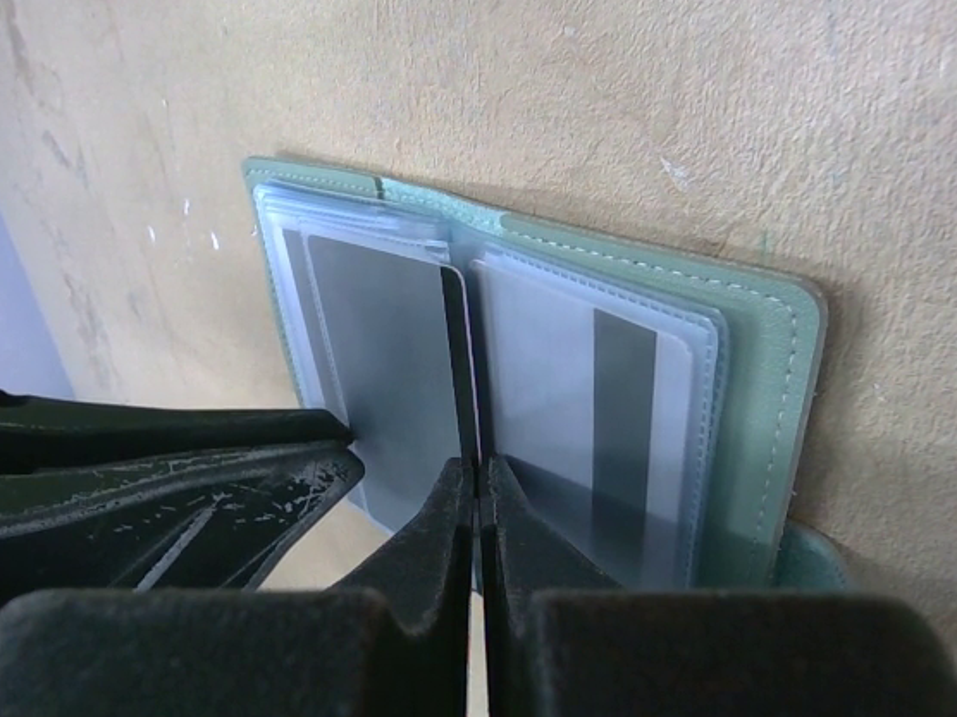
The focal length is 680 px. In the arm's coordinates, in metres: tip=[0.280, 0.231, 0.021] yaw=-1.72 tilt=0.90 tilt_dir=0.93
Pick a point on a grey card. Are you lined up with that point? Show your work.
Grey card: pixel (377, 372)
Where the gripper would land, going straight down: (514, 450)
Gap right in the image ≈ -0.033 m
Gap up in the image ≈ 0.013 m
Image right, in the arm's axes = (cos(yaw), sin(yaw)) = (cos(-1.72), sin(-1.72)) = (-0.149, -0.989)
Image up, in the arm's axes = (-sin(yaw), cos(yaw)) = (0.989, -0.149)
Move = gap right · image right + gap up · image up = -0.033 · (-0.149, -0.989) + 0.013 · (0.989, -0.149) = (0.018, 0.031) m
Target = tip + move = (0.280, 0.231) + (0.018, 0.031) = (0.298, 0.262) m
Length of the move = √(0.018² + 0.031²) = 0.036 m
Lined up (within 0.02 m)? 0.036 ≥ 0.02, so no
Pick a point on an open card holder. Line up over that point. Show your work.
Open card holder: pixel (765, 356)
Where the gripper would land, going straight down: (514, 450)
Gap right in the image ≈ 0.055 m
Gap up in the image ≈ 0.046 m
Image right, in the arm's axes = (cos(yaw), sin(yaw)) = (cos(-1.72), sin(-1.72)) = (-0.149, -0.989)
Image up, in the arm's axes = (-sin(yaw), cos(yaw)) = (0.989, -0.149)
Move = gap right · image right + gap up · image up = 0.055 · (-0.149, -0.989) + 0.046 · (0.989, -0.149) = (0.037, -0.061) m
Target = tip + move = (0.280, 0.231) + (0.037, -0.061) = (0.317, 0.170) m
Length of the move = √(0.037² + (-0.061)²) = 0.071 m
Lined up before moving (within 0.02 m)? 0.071 ≥ 0.02, so no
